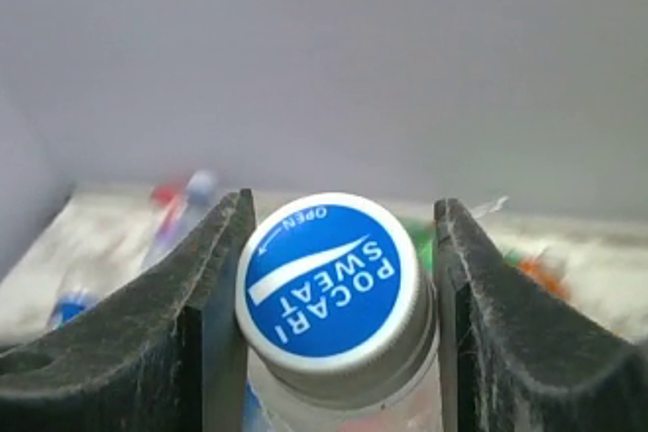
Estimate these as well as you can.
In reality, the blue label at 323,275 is 23 millimeters wide.
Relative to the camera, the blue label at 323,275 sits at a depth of 116 millimeters.
